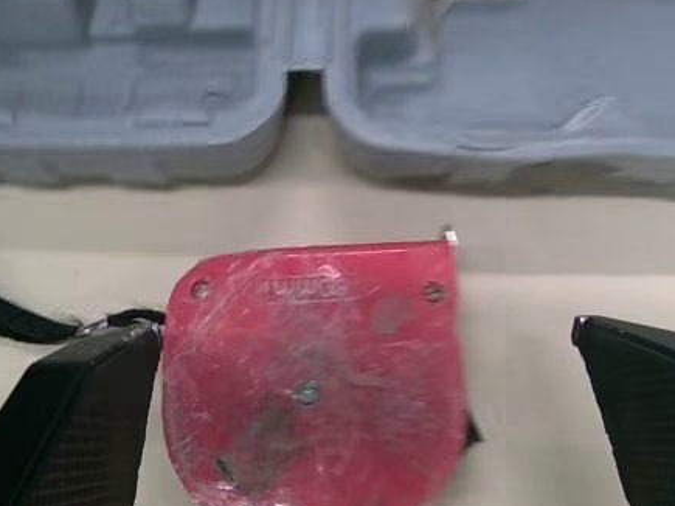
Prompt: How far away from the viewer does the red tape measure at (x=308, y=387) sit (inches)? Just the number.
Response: 3.9

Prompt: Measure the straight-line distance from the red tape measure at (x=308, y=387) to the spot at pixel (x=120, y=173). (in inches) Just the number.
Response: 2.6

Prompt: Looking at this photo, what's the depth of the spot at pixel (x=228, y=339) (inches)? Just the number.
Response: 4.1

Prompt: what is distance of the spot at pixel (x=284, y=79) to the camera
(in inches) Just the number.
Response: 5.1

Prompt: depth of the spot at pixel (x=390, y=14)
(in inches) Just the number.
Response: 5.6

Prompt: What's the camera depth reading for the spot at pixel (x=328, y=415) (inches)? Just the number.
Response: 4.0

